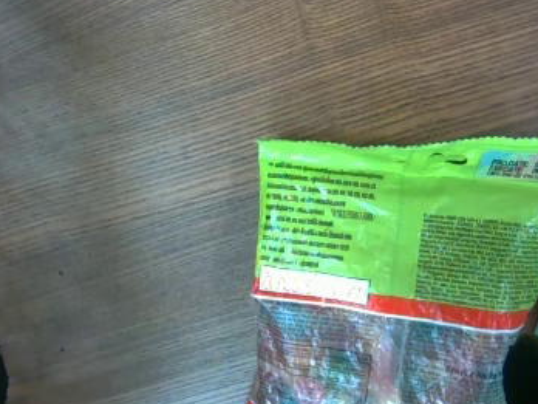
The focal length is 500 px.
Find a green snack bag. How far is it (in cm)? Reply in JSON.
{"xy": [413, 231], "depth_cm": 22.0}
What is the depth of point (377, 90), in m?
0.242
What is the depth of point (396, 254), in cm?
22.2
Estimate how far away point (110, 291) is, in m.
0.275
